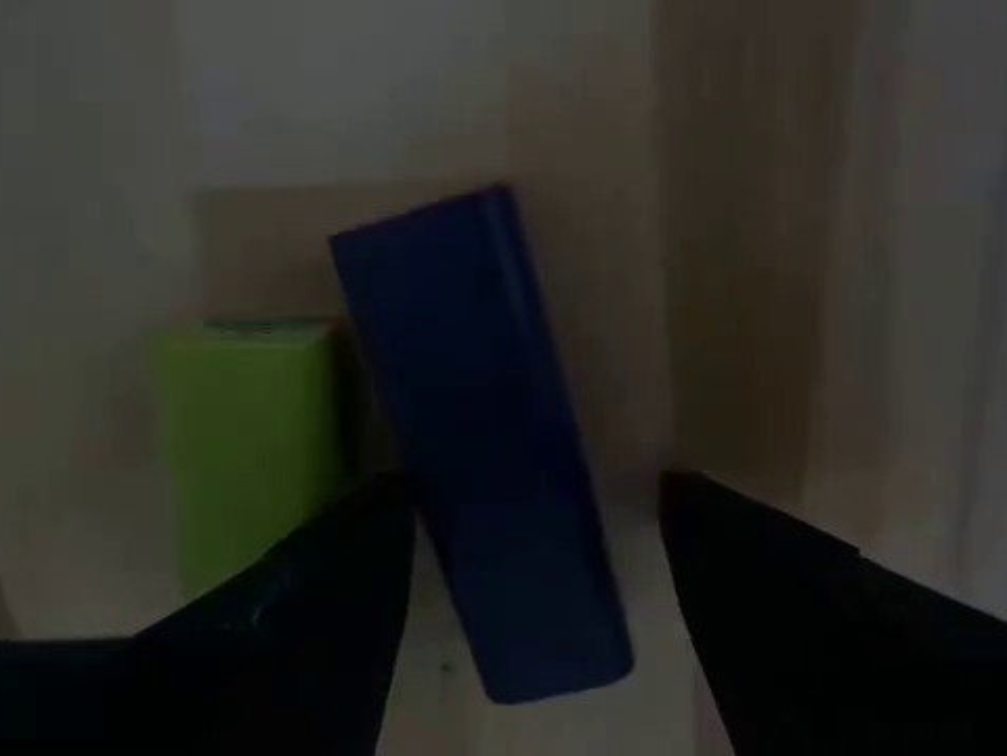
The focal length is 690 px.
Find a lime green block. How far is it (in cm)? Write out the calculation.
Location: (240, 454)
Endpoints: (168, 462), (362, 441)
Size in pixels = sqrt((362 - 168)^2 + (462 - 441)^2) = 195 px
True size ≈ 2.8 cm
Depth = focal length * true size / size in pixels = 690 * 2.8 / 195 = 9.9 cm
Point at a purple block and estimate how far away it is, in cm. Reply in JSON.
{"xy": [477, 429], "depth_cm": 9.8}
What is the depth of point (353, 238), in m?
0.092
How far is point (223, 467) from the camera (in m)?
0.096
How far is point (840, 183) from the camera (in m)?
0.096
